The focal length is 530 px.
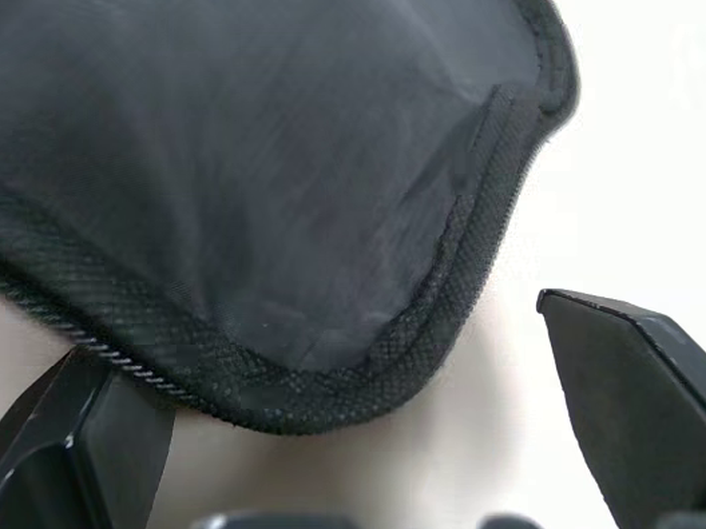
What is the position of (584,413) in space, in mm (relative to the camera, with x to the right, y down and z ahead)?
(38, 25, 88)

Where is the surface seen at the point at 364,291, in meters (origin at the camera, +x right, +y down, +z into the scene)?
(0.002, 0.006, 0.109)

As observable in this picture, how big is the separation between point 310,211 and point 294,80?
3.1cm

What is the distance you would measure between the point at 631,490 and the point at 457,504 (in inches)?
1.49

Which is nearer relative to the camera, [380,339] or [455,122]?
[380,339]

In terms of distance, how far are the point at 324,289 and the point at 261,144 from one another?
3.1cm

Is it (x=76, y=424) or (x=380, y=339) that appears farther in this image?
(x=380, y=339)

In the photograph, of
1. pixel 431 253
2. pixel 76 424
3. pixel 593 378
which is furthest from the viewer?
pixel 431 253

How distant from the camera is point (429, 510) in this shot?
10.2 centimetres

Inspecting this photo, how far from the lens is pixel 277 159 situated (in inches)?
4.07

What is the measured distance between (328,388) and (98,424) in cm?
4.4

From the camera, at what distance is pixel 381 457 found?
0.333ft

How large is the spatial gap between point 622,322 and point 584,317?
1.1 cm

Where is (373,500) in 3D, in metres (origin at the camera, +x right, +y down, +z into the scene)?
(0.004, 0.044, 0.098)

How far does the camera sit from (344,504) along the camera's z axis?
0.312 feet

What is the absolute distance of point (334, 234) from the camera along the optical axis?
10.7 centimetres

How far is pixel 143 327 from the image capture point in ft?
0.233

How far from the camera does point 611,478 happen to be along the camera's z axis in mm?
80

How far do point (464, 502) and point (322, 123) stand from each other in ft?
0.275

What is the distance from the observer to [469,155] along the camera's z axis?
14.5 cm

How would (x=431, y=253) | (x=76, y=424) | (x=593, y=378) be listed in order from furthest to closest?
(x=431, y=253) → (x=593, y=378) → (x=76, y=424)

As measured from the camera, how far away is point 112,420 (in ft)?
0.213
